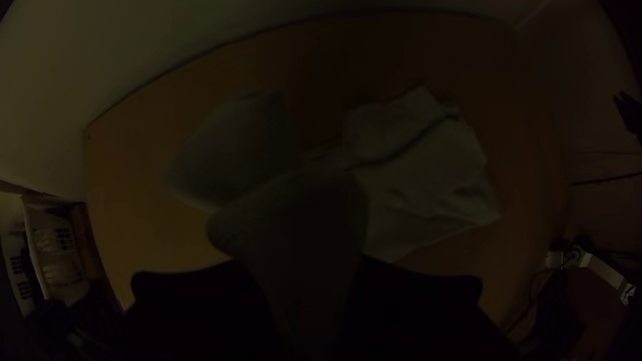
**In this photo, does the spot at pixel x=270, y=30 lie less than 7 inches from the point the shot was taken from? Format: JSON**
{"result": false}

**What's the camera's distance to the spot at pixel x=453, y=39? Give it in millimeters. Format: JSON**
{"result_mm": 356}

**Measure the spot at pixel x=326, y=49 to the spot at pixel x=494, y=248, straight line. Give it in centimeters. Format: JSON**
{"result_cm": 46.9}

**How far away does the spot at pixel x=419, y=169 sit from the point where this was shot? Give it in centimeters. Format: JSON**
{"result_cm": 30.4}

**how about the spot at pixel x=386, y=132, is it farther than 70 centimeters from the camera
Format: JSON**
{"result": false}

